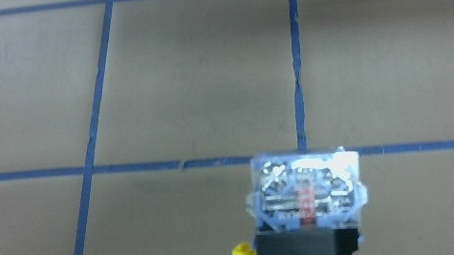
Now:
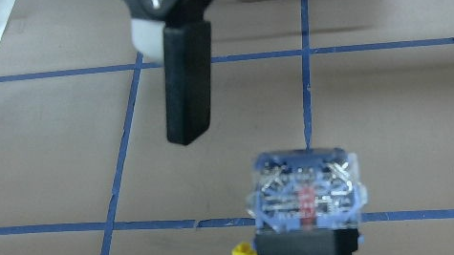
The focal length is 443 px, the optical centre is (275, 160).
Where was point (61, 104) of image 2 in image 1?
[27, 43]
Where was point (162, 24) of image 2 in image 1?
moved
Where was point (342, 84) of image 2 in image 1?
[332, 13]
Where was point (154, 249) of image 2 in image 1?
[137, 192]
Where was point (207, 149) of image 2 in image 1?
[190, 86]
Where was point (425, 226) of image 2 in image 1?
[422, 159]
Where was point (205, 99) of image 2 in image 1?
moved
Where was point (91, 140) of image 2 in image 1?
[62, 81]
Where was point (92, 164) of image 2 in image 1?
[65, 106]
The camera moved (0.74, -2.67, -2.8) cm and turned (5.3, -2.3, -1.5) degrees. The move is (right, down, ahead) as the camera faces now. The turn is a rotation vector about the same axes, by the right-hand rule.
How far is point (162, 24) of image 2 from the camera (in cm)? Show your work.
In image 1: it moved, so can't triangulate
Depth by eye ≈ 13.7 cm
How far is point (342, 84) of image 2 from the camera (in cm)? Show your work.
In image 1: (332, 13)
Lens distortion: small
Corrected for the turn = (332, 13) rotated by (-5.3, 2.3, 1.5) degrees = (352, 58)
Parallax in y = 58 - 84 = -26 px
Pixels from centre = 58 - 160 = -102 px
Depth = (focal length * move down - pixels from centre * move ahead) / parallax = (443 * (-2.67) - (-102) * (-2.8)) / (-26) = (-1182.81 - 285.6) / (-26) = -1468.41 / (-26) = 56.5 cm
